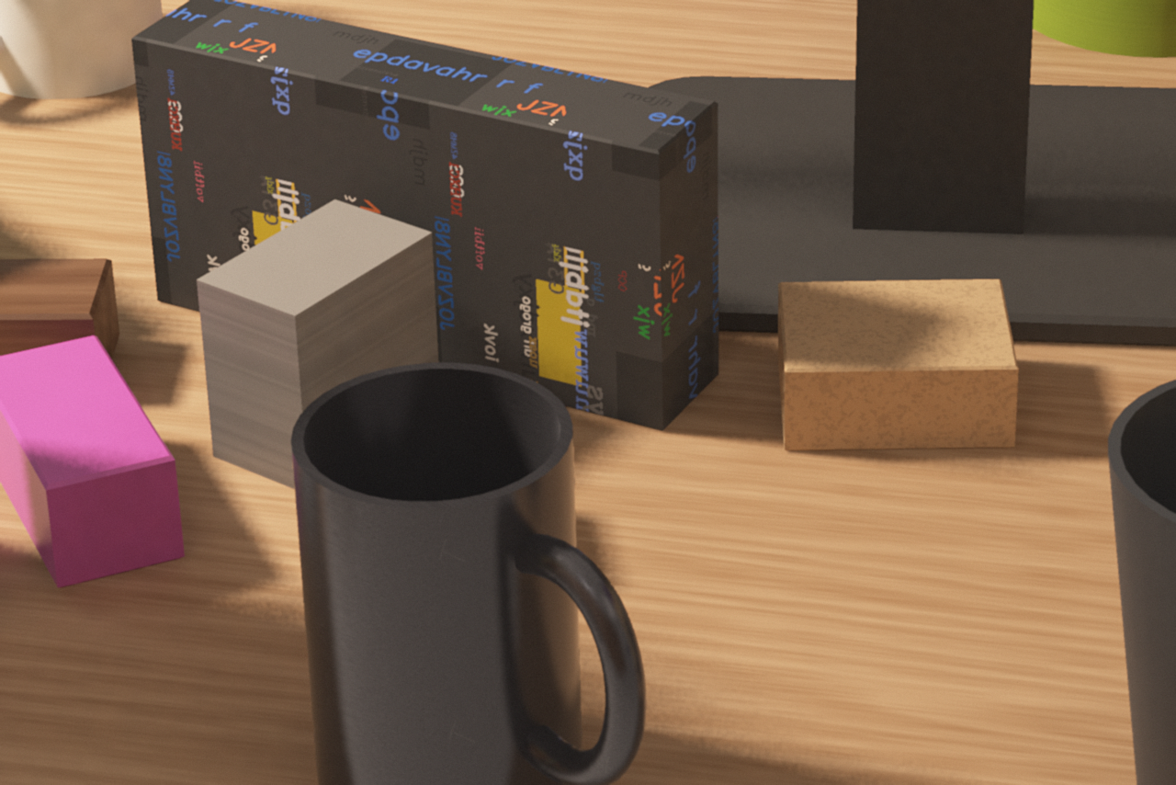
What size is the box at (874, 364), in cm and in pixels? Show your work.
Real span ≈ 6.9 cm
Edges: (778, 366), (1016, 363)
Apparent span = √((1016 − 778)² + (366 − 363)²) = 238 px
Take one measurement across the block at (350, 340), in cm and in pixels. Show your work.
Real span ≈ 7.2 cm
Edges: (204, 354), (436, 333)
Apparent span = √((436 − 204)² + (354 − 333)²) = 233 px
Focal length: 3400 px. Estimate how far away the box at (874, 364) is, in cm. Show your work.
Distance from the camera = focal length × real span / apparent span = 3400 × 6.9 / 238 = 98.6 cm
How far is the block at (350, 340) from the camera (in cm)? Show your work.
Distance from the camera = focal length × real span / apparent span = 3400 × 7.2 / 233 = 105.1 cm
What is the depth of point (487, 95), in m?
1.002
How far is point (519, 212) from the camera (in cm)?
100.2
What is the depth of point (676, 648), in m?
0.918
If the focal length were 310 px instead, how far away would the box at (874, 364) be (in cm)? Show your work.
Distance from the camera = focal length × real span / apparent span = 310 × 6.9 / 238 = 9.0 cm
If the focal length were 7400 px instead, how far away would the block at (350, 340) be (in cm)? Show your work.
Distance from the camera = focal length × real span / apparent span = 7400 × 7.2 / 233 = 228.7 cm
